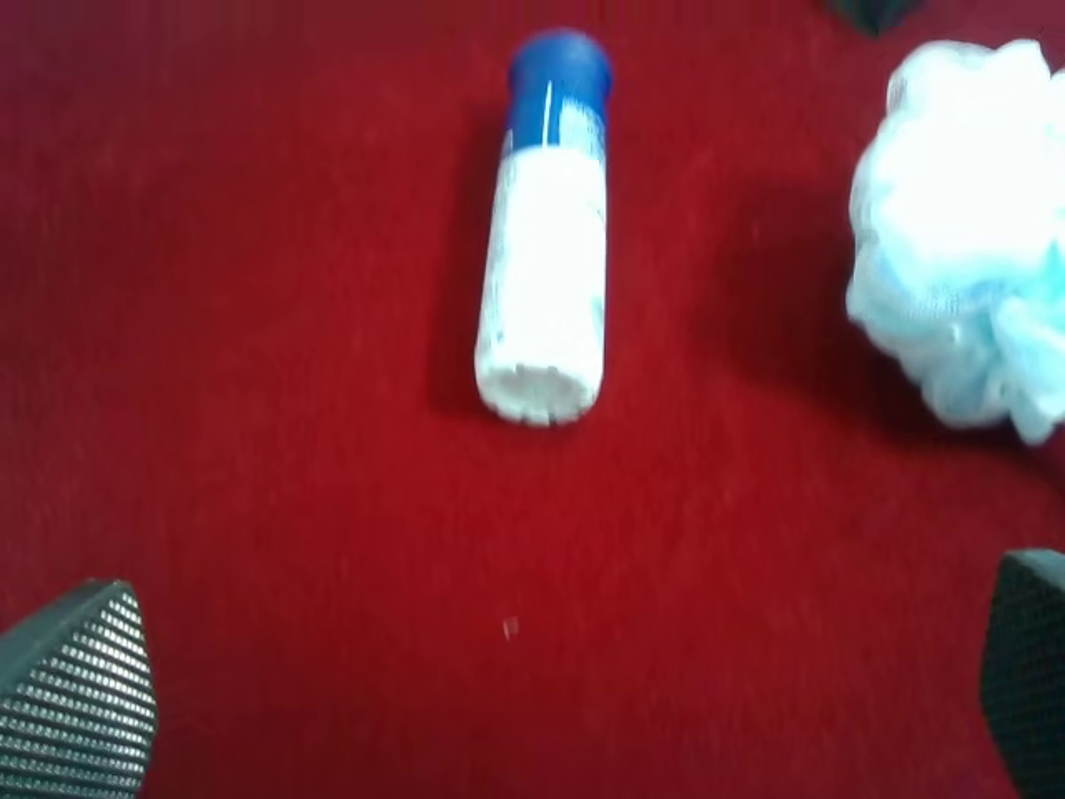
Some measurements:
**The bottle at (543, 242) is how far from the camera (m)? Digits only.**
0.399

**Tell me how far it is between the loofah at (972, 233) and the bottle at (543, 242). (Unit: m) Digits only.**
0.155

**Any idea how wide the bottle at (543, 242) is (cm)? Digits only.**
4.8

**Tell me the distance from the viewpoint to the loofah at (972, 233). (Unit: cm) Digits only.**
35.2

